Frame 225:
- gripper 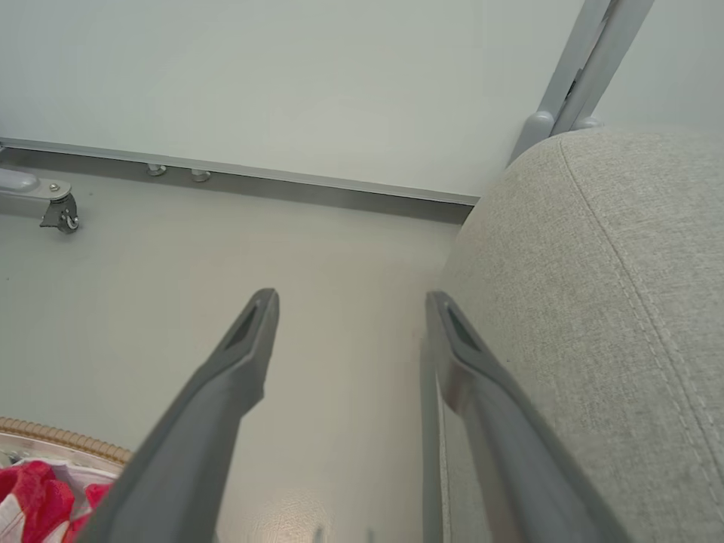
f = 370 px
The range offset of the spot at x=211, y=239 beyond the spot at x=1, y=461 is 13.7 inches.
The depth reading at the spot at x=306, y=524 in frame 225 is 14.9 inches.
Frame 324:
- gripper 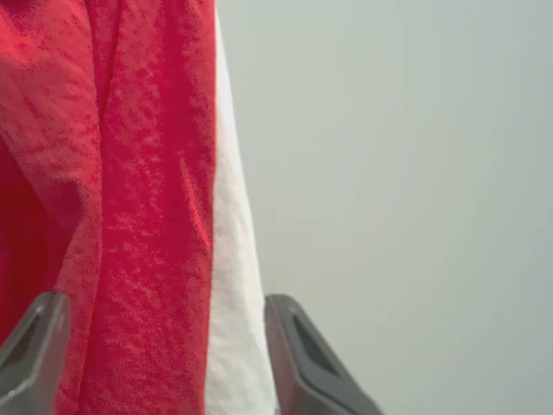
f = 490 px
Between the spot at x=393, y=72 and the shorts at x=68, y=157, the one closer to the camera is the shorts at x=68, y=157.
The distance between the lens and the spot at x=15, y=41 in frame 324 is 4.6 inches.
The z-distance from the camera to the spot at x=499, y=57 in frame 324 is 23.3 inches.
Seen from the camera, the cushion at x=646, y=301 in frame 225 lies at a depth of 7.4 inches.
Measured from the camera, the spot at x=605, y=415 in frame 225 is 6.8 inches away.
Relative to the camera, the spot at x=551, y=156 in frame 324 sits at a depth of 23.6 inches.
